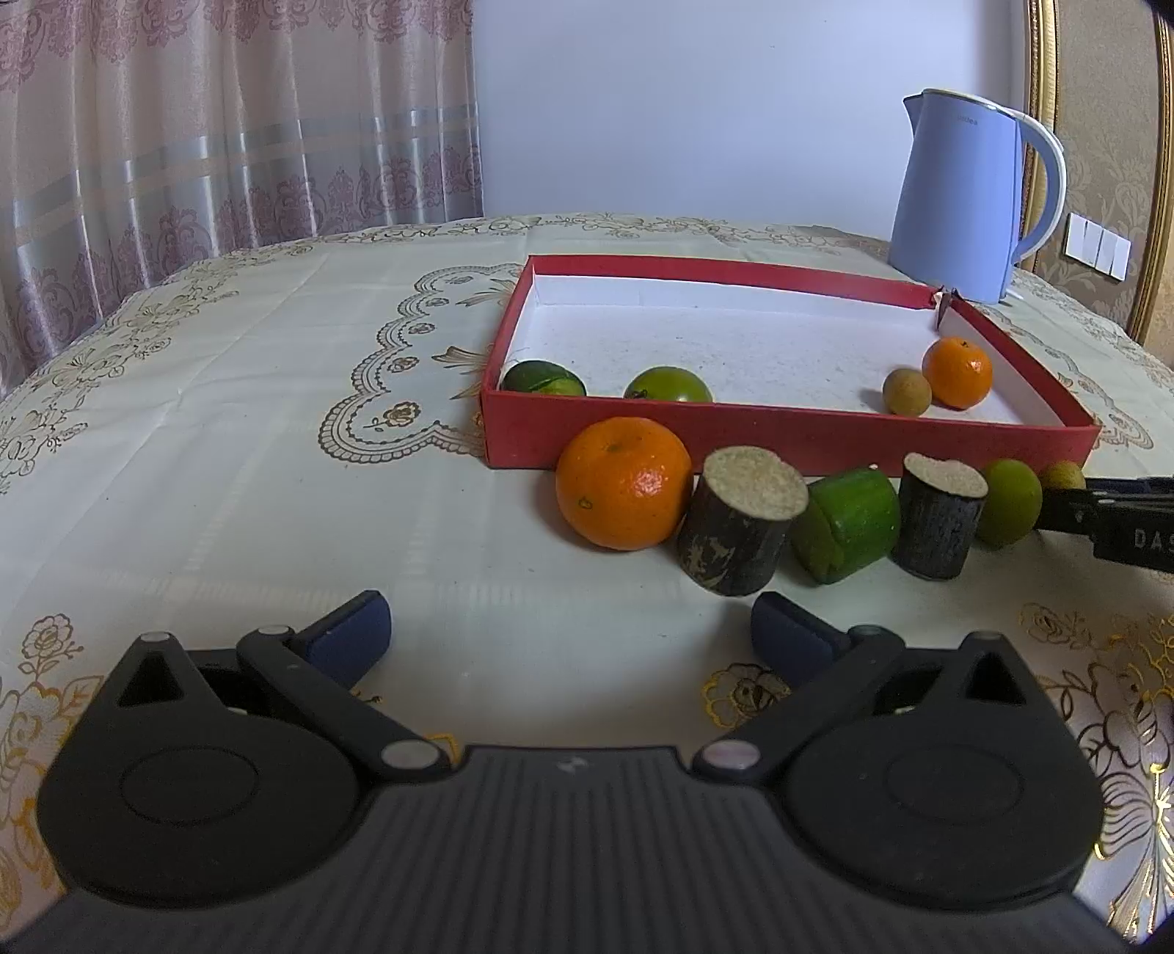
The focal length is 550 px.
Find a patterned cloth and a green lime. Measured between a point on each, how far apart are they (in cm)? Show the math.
Patterned cloth: at (258, 445), depth ≈ 22.5 cm
Green lime: at (666, 382), depth ≈ 20.3 cm
Gap in the image plane ≈ 18.3 cm
Depth gap = 22.5 - 20.3 = 2.2 cm
Straight-line distance = √(gap in the image plane² + depth gap²) = √(18.3² + 2.2²) = 18.4 cm
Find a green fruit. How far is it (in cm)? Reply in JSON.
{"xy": [1012, 505], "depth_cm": 15.8}
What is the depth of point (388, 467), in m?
0.21
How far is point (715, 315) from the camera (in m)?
0.34
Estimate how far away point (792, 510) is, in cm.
14.6
